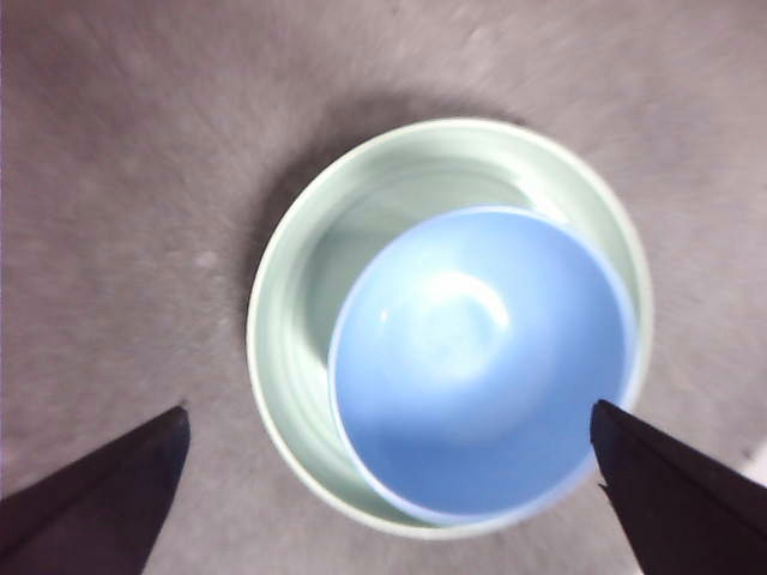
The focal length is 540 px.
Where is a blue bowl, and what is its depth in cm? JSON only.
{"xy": [483, 334], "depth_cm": 28.4}
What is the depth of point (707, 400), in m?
0.32
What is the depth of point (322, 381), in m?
0.27
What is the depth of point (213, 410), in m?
0.27
